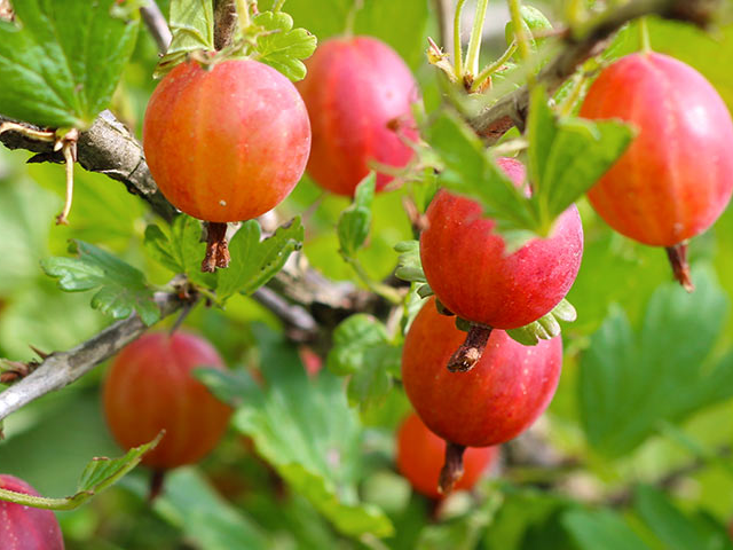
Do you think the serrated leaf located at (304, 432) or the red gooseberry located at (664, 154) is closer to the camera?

The red gooseberry, it seems.

